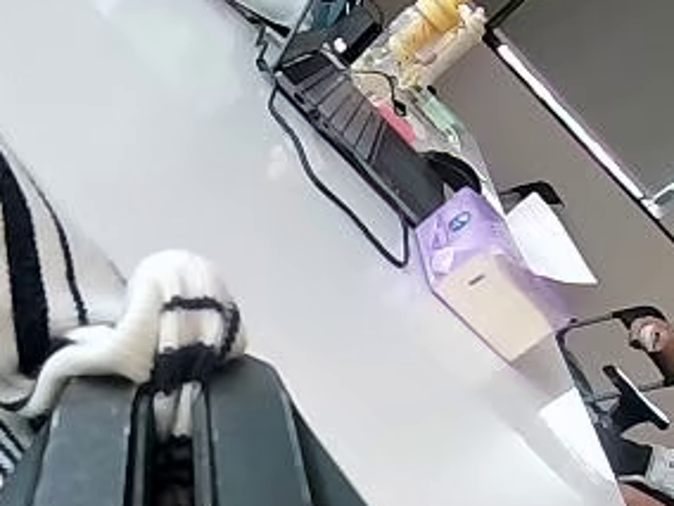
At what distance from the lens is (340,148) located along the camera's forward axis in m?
0.733

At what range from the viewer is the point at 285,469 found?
6.8 centimetres

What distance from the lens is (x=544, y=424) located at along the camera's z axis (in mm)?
610

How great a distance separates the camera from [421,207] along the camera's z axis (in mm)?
803

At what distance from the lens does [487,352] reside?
0.637 metres

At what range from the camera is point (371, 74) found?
3.671 feet

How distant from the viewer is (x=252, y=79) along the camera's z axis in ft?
2.258

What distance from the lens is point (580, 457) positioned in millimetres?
622
